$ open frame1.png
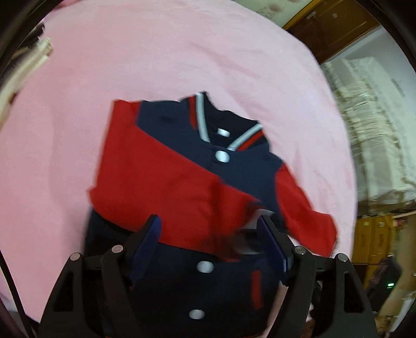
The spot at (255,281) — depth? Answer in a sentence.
Looking through the camera, the spot at (255,281) is about 178 mm away.
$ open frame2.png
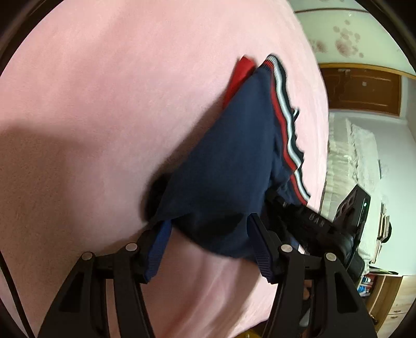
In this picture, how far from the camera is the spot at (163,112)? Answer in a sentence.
The spot at (163,112) appears at a camera distance of 100 mm.
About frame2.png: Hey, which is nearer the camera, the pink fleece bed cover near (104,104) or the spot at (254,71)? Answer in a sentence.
The pink fleece bed cover near (104,104) and the spot at (254,71) differ in depth, and the closer of them is the pink fleece bed cover near (104,104).
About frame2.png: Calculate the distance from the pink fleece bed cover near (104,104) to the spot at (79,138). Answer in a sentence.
The 3D distance between the pink fleece bed cover near (104,104) and the spot at (79,138) comes to 24 mm.
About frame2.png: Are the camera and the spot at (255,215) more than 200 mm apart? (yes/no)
no
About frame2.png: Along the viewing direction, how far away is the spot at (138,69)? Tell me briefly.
The depth of the spot at (138,69) is 82 mm.
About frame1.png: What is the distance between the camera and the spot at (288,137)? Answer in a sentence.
Seen from the camera, the spot at (288,137) lies at a depth of 281 mm.
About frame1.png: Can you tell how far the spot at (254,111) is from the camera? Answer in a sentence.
The camera sees the spot at (254,111) at a depth of 261 mm.
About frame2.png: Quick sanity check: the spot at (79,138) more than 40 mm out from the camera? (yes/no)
yes
